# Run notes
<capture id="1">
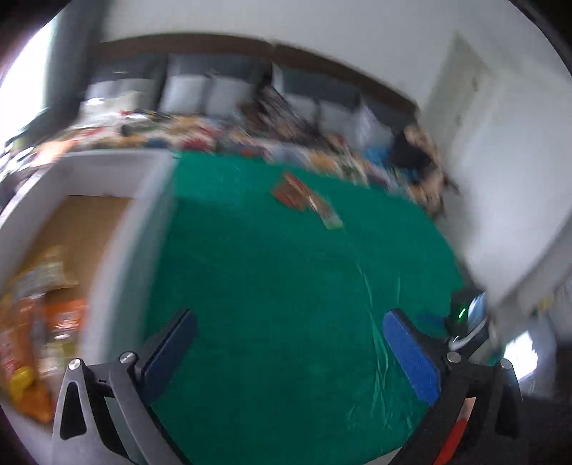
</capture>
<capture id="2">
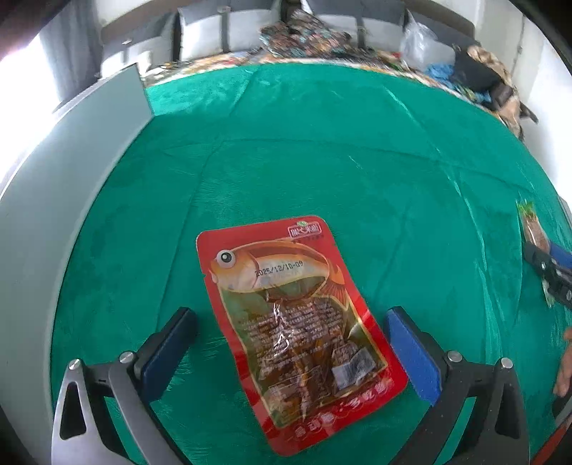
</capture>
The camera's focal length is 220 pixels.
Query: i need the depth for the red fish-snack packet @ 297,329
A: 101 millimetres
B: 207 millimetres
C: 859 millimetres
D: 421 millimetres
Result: A: 101 millimetres
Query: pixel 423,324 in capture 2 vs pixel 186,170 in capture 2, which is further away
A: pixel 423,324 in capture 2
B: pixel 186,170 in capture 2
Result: B: pixel 186,170 in capture 2
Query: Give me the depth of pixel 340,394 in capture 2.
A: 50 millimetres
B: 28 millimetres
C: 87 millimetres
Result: C: 87 millimetres
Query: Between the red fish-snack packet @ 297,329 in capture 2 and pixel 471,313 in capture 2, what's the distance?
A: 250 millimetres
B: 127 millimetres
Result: B: 127 millimetres
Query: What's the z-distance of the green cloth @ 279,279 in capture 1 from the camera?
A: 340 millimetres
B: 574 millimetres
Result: A: 340 millimetres
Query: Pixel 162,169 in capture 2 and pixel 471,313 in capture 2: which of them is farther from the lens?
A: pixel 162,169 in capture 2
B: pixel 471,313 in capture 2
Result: A: pixel 162,169 in capture 2
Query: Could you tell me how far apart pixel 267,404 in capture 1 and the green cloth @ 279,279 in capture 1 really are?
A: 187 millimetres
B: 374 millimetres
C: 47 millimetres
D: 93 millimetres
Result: A: 187 millimetres
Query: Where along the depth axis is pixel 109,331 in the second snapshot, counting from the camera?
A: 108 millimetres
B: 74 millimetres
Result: A: 108 millimetres
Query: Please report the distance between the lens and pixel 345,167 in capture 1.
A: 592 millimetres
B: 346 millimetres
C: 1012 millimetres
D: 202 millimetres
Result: C: 1012 millimetres
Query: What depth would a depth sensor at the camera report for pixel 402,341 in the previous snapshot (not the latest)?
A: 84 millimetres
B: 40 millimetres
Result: A: 84 millimetres
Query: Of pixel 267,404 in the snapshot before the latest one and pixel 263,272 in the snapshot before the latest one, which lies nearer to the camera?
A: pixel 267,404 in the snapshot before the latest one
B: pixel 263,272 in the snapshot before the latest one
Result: A: pixel 267,404 in the snapshot before the latest one
